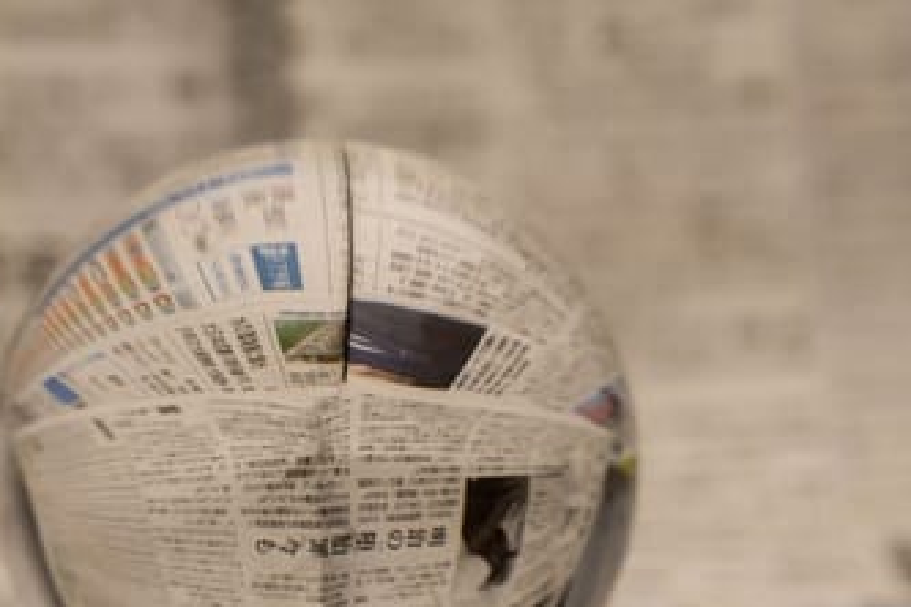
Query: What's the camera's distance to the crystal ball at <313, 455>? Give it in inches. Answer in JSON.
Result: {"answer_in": 10.5}
